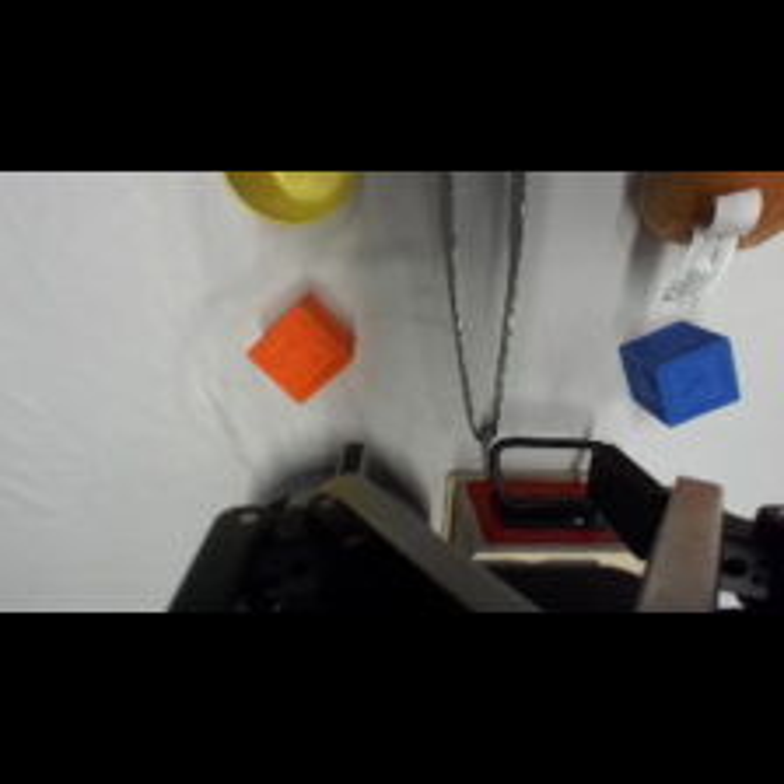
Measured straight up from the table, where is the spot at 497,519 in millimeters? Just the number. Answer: 63
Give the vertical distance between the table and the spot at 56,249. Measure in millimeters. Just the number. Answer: 0
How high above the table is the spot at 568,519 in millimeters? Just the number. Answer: 63
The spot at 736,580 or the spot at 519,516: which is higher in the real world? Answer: spot at 736,580
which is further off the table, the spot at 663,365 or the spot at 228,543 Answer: spot at 228,543
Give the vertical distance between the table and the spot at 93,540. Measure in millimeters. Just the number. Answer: 0
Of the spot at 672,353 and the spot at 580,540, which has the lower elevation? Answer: spot at 672,353
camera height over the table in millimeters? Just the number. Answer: 354
